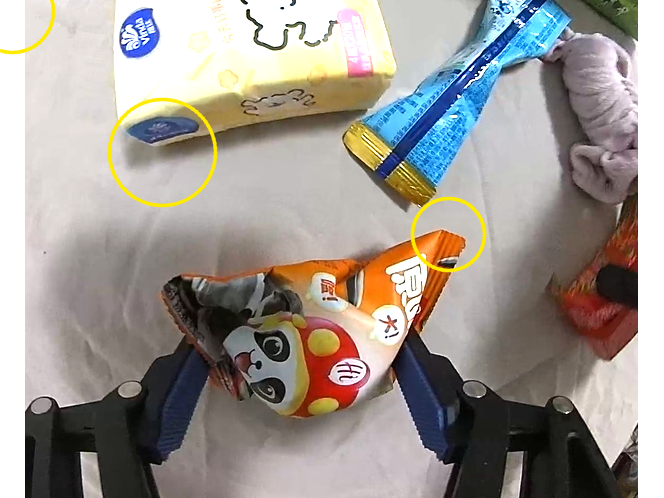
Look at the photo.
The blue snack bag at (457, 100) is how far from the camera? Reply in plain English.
Roughly 12.7 centimetres from the viewpoint.
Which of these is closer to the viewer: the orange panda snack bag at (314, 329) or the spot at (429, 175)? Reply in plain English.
The orange panda snack bag at (314, 329) is the nearer one.
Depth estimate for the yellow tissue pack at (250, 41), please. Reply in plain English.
The camera is 8.8 centimetres from the yellow tissue pack at (250, 41).
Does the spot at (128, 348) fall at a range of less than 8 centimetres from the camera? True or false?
false
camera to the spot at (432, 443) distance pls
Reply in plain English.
7.4 centimetres from the camera.
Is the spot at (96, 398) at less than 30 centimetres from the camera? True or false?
true
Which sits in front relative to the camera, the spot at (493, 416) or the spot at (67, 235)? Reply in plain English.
The spot at (493, 416) is closer.
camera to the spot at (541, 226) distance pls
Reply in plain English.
I'd say 15.7 centimetres.
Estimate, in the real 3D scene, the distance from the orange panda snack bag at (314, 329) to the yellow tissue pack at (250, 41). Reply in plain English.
Roughly 9.5 centimetres.
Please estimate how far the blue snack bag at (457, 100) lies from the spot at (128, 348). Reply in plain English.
I get 20.0 centimetres.
